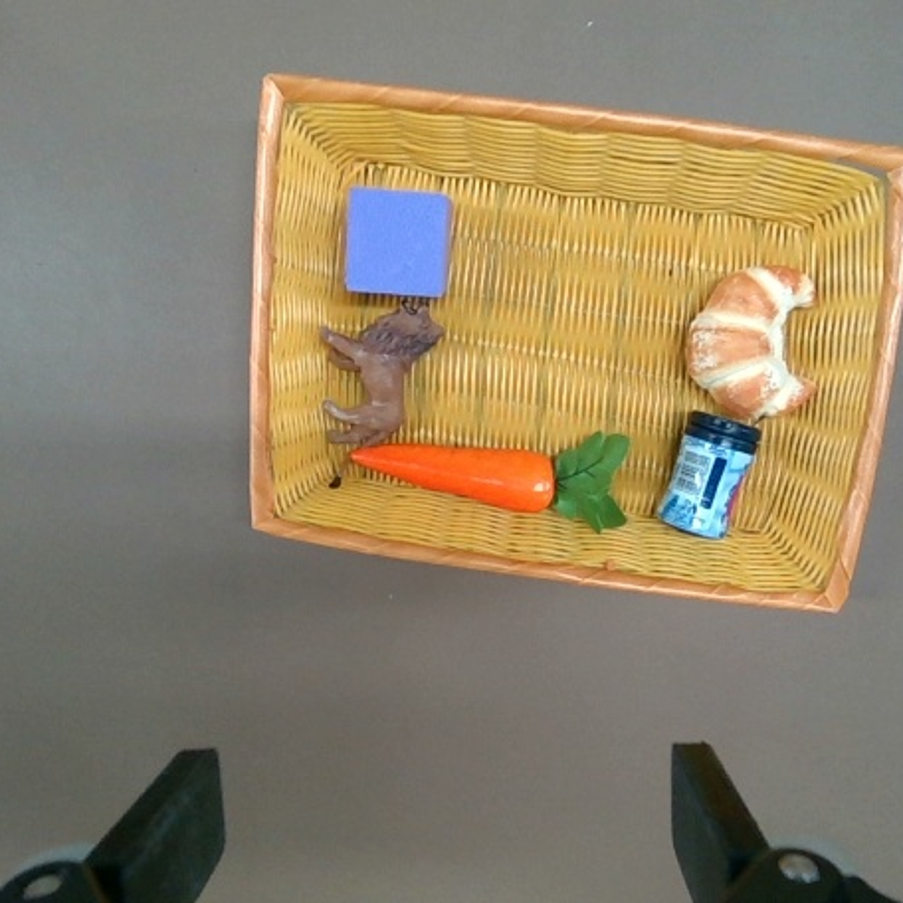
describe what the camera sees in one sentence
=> A wicker basket on a grey surface holds a blue block, a brown lion figurine, a carrot, a croissant and a small blue container with a black lid, with two dark gripper fingers at the bottom of the view.
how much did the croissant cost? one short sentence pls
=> I can't tell its price from the photo.
Tell me whether the yellow basket at pixel <583, 117> sits left of the fingers.
=> Nope
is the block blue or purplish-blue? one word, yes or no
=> Yes
How far does the hand need to go straight ahead to be even with the yellow basket at pixel <583, 117>?
=> 30.9 cm
How far above or below the gripper's pointing line is the yellow basket at pixel <583, 117> in the wrist camera image?
=> Up by 23.6 cm
